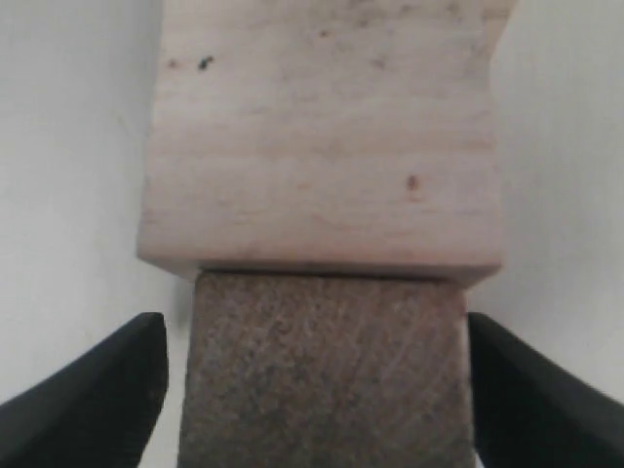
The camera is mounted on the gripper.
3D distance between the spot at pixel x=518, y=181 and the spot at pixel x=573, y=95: 0.029 m
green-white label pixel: not in this picture
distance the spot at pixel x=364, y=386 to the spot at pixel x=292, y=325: 0.014 m
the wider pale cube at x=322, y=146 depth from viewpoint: 0.074 m
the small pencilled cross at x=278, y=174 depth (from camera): not in view
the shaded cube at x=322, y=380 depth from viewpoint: 0.071 m
